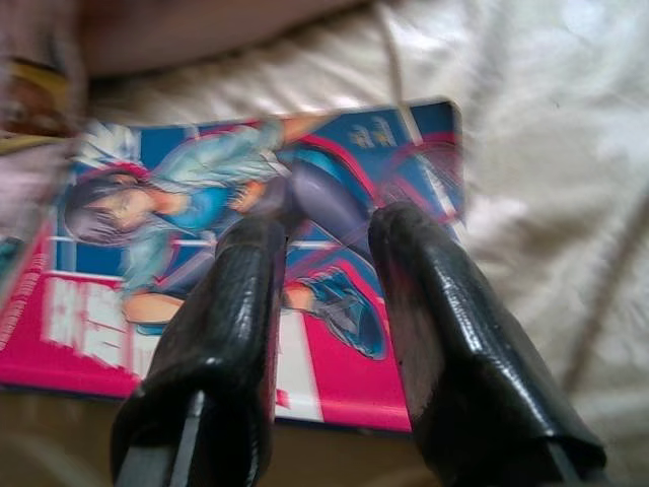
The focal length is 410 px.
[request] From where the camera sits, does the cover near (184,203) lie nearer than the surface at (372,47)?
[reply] Yes.
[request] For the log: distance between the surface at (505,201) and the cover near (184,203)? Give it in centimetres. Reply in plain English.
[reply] The straight-line distance between the surface at (505,201) and the cover near (184,203) is 16 centimetres.
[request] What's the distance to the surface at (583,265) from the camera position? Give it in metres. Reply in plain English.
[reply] The camera is separated from the surface at (583,265) by 0.17 metres.
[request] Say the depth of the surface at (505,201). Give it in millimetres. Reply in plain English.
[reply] The camera is separated from the surface at (505,201) by 188 millimetres.
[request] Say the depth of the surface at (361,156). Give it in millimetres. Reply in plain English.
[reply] The surface at (361,156) sits 199 millimetres from the camera.
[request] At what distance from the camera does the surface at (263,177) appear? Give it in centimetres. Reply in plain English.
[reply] From the lens, the surface at (263,177) is about 21 centimetres away.
